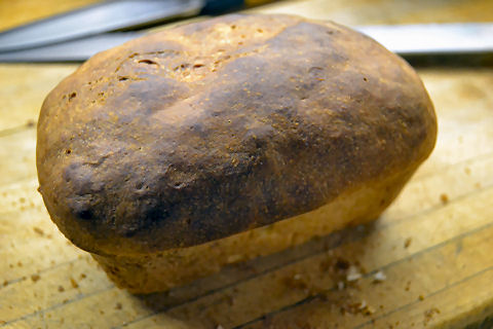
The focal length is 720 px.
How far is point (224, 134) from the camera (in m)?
0.368
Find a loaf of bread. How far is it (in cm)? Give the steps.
Pixel: (228, 144)
Edges: (40, 184), (428, 101)
Size in the image = √((428 − 40)² + (184 − 101)²) = 397 px
Actual size ≈ 21.0 cm
Distance = focal length × actual size ÷ size in the image = 720 × 21.0 ÷ 397 = 38.1 cm
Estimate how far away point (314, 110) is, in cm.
38.1
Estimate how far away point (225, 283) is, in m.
0.435
